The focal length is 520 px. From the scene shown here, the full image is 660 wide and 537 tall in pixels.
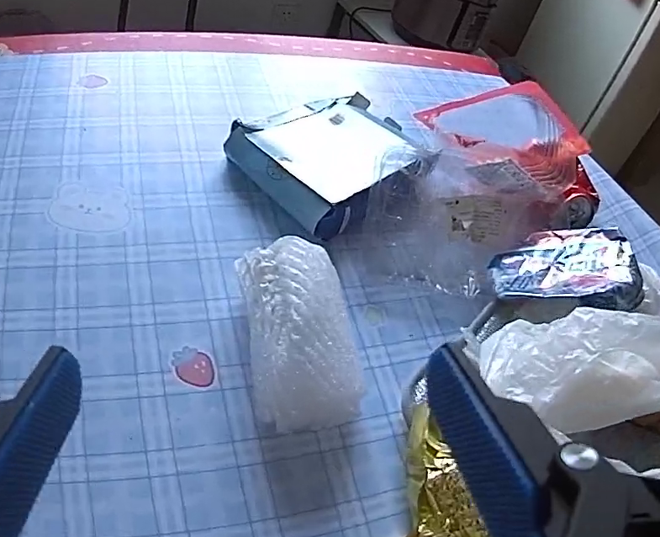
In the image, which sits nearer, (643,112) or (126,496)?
(126,496)

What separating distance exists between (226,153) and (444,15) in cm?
107.6

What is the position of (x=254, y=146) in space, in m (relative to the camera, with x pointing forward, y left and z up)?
(0.404, 0.060, 0.097)

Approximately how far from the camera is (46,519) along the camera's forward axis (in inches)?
8.95

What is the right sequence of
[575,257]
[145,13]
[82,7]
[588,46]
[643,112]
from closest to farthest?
[575,257]
[82,7]
[145,13]
[588,46]
[643,112]

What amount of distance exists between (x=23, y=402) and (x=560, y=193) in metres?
0.48

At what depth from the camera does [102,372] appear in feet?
0.95

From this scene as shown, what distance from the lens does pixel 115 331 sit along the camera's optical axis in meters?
0.31

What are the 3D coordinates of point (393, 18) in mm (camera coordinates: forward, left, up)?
(1366, -200, 709)

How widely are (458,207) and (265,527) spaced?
28.3cm

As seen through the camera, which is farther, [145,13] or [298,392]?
[145,13]

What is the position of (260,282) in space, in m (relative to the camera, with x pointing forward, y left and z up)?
(0.312, 0.042, -0.008)

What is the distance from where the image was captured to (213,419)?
296mm

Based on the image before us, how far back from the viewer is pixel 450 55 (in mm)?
692

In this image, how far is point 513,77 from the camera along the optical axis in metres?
1.71

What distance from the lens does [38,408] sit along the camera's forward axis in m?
0.09

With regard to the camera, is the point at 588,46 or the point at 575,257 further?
the point at 588,46

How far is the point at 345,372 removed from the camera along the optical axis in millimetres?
284

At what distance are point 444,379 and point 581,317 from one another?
0.16m

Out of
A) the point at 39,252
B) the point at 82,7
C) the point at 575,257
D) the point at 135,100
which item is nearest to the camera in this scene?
the point at 39,252

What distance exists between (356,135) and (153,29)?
1.10 meters

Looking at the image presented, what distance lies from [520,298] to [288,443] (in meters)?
0.19

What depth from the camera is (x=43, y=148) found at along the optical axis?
378mm
